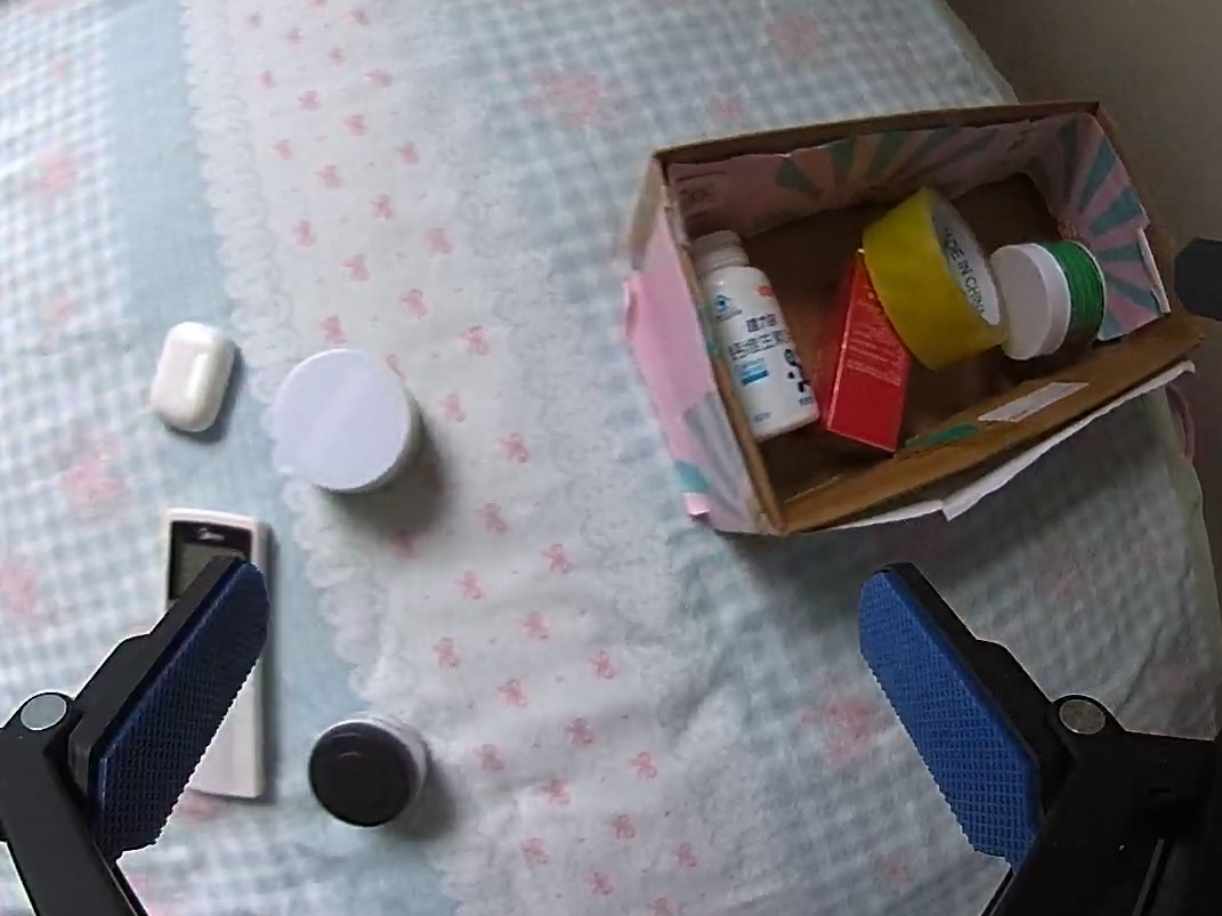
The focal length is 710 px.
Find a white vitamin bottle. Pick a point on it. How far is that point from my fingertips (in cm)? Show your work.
Where the fingertips would meet: pixel (566, 549), depth ≈ 13.1 cm
White vitamin bottle: pixel (752, 333), depth ≈ 33.1 cm
Forward = object depth − fingertip depth = 33.1 − 13.1 = 20.0 cm
Right of the fingertips ≈ 8.9 cm
Down from the fingertips ≈ -5.0 cm
Distance = √(forward² + right² + down²) = √(20.0² + 8.9² + (-5.0)²) = 22.5 cm
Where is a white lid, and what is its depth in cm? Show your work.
Position in the image: (347, 426)
Opposite edges: (345, 349), (345, 492)
Size in the image = 492 − 349 = 143 px
True size ≈ 6.9 cm
Distance = focal length × true size ÷ size in the image = 710 × 6.9 ÷ 143 = 34.3 cm
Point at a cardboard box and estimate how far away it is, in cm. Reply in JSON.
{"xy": [1025, 173], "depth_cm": 41.4}
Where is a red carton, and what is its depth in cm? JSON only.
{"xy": [860, 384], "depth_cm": 33.7}
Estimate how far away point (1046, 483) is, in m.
0.371
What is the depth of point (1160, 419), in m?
0.394
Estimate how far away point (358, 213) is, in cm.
38.6
